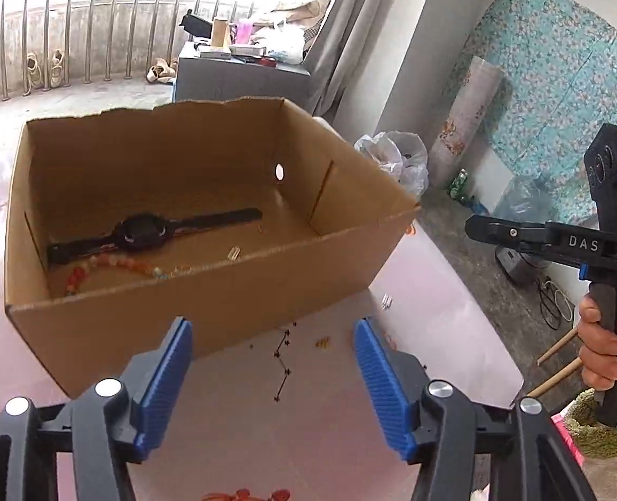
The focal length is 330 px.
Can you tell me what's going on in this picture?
A blue-padded gripper faces an open cardboard box holding a black watch and a beaded bracelet, on a pale table scattered with small trinkets, while a hand holds another gripper device at the right.
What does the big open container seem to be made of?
Cardboard
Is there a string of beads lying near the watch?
Yes, there is.
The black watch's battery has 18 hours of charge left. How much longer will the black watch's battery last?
18 hours
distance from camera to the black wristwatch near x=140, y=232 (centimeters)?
27.4 centimetres
